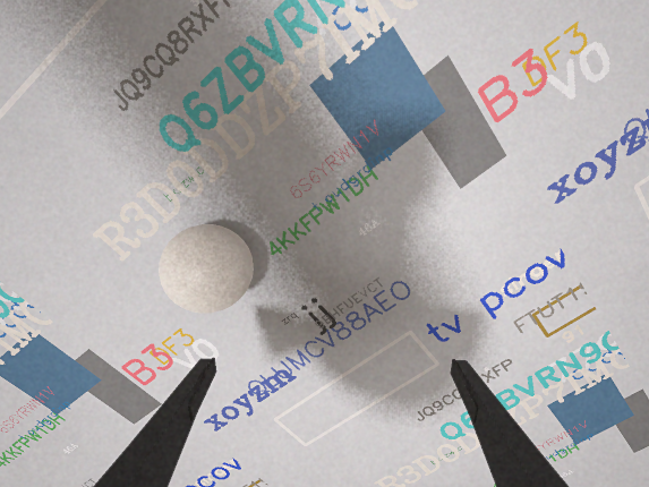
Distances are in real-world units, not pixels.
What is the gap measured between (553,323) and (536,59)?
150mm

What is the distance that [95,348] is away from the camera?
0.21 metres

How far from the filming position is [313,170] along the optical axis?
17.4 centimetres

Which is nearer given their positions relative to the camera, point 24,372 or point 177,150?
point 177,150

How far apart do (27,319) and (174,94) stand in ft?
0.52

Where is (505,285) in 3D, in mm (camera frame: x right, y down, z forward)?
(106, 25, 198)

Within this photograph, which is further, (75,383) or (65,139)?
(75,383)

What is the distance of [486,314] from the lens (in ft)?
0.67

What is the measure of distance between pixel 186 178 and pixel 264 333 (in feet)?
0.32

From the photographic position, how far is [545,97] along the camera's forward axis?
0.16 metres

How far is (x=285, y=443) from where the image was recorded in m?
0.24

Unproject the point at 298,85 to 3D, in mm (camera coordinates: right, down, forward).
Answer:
(-12, -73, 160)

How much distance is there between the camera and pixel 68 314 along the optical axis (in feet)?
0.67

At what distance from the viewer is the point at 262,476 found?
25.4cm

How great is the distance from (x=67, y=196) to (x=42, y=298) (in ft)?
0.21

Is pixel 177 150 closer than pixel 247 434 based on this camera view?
Yes

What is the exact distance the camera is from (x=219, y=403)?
0.749 ft
